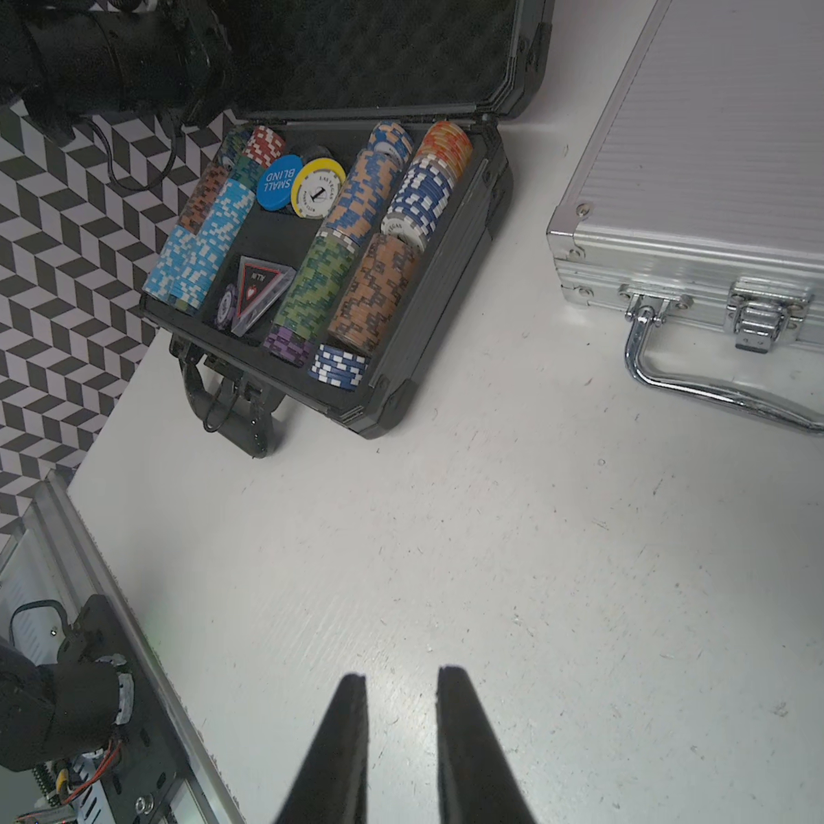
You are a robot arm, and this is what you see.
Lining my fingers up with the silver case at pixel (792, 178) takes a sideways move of 18 cm to the right.
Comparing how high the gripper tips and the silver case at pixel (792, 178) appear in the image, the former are lower.
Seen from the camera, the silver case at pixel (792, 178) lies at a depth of 19 cm.
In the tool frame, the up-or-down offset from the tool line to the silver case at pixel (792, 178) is 9 cm up.
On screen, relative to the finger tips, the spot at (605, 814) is lower.
